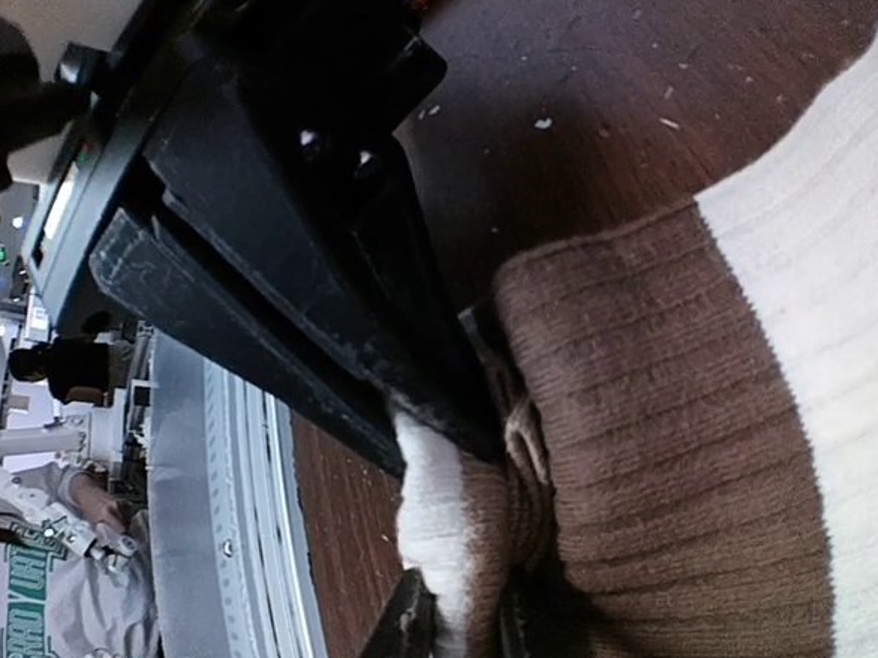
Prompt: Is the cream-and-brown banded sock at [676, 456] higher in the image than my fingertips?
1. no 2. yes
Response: 2. yes

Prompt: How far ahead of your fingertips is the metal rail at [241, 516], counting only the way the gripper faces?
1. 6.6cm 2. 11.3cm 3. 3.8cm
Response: 2. 11.3cm

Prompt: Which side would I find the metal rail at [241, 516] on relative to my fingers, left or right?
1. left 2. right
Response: 1. left

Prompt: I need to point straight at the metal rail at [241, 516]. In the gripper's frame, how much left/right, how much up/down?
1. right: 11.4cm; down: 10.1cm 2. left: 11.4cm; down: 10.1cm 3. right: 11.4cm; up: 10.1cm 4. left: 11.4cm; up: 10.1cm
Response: 2. left: 11.4cm; down: 10.1cm

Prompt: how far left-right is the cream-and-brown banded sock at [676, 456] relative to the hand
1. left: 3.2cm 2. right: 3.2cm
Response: 2. right: 3.2cm

